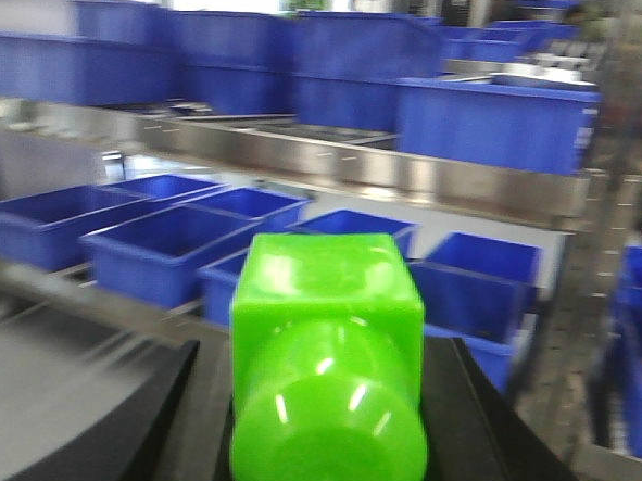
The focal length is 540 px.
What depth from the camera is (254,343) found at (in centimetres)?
9.4

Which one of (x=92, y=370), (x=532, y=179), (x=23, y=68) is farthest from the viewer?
(x=92, y=370)

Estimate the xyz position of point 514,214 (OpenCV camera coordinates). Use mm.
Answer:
(367, -50, 1029)

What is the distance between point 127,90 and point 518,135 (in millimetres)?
1259

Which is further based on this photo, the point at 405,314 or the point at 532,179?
the point at 532,179

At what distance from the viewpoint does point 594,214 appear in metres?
1.02

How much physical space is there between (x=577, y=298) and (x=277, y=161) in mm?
667

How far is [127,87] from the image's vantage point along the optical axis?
172.3cm

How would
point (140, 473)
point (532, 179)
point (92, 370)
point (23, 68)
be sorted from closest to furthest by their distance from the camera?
1. point (140, 473)
2. point (532, 179)
3. point (23, 68)
4. point (92, 370)

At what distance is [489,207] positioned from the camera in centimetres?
103.7

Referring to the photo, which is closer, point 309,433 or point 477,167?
point 309,433

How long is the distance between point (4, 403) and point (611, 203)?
73.71 inches

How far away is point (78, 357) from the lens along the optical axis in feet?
7.04

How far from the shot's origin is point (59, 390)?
1981 millimetres

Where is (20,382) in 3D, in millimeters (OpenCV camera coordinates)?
(-1058, 500, 1909)

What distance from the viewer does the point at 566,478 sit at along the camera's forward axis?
0.08 m

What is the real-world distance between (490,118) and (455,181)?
0.13 m

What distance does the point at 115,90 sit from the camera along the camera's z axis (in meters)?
1.69

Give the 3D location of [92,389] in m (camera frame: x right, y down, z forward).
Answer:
(-0.830, 0.541, 1.978)

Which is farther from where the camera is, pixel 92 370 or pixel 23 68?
pixel 92 370

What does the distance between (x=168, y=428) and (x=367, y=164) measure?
0.91 metres

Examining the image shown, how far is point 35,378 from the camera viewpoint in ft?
6.45

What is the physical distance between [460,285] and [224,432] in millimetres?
1698
